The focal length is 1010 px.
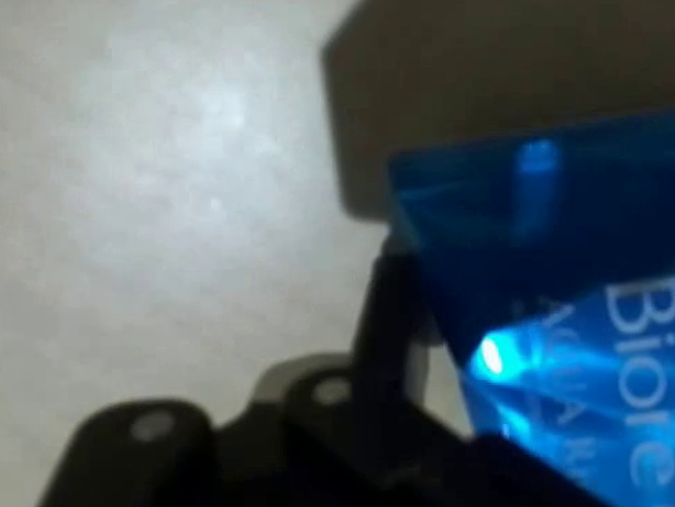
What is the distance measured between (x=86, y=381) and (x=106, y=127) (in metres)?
0.05

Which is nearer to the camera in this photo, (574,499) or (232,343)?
(574,499)

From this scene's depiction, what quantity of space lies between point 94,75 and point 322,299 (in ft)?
0.16

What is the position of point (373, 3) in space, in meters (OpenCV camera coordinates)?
(0.005, -0.034, 0.138)

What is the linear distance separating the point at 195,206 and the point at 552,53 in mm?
59

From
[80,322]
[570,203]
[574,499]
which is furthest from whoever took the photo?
[80,322]

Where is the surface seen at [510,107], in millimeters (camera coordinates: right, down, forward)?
(25, -21, 142)

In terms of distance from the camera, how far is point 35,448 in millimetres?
192

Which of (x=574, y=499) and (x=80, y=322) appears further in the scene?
(x=80, y=322)

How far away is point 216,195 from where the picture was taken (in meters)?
0.16

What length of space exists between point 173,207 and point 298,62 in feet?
0.10

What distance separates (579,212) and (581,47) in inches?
0.93

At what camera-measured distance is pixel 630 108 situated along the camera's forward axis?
139 millimetres

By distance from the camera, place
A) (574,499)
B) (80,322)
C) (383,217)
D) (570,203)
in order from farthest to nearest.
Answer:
(80,322), (383,217), (570,203), (574,499)

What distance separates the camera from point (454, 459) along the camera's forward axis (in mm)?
97

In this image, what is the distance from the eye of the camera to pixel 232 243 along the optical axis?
16.2 cm

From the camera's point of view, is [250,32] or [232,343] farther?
[232,343]

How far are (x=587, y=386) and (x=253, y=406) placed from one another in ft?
0.15

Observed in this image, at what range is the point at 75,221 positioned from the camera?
0.17m

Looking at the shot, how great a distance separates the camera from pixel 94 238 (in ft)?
0.54

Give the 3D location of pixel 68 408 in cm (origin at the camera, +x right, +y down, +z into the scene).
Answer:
(-4.5, 2.6, 18.6)

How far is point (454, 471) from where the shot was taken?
0.313ft

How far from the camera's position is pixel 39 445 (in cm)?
19.2
